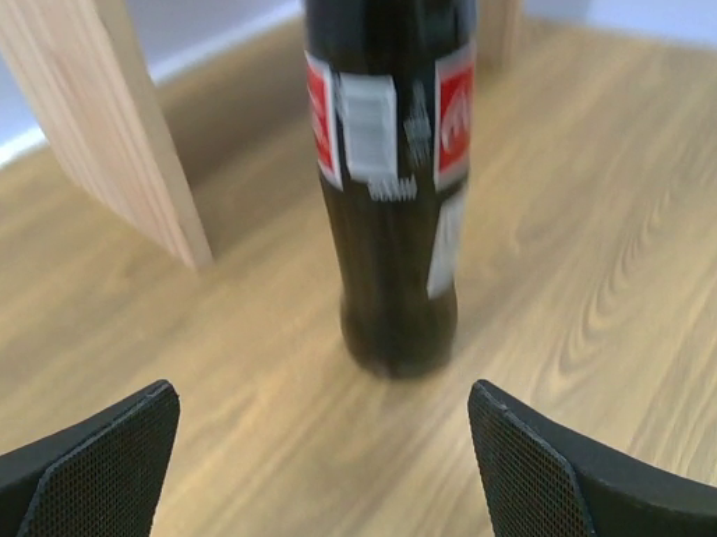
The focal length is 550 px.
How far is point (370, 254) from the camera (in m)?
0.23
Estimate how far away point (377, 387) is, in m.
0.30
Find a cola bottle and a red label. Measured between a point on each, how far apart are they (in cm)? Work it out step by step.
Cola bottle: at (391, 52), depth ≈ 17.4 cm
Red label: at (456, 70), depth ≈ 18.4 cm
Gap in the image plane ≈ 2.3 cm
Depth gap = 18.4 − 17.4 = 1.0 cm
Straight-line distance = √(gap in the image plane² + depth gap²) = √(2.3² + 1.0²) = 2.5 cm
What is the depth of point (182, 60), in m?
0.63
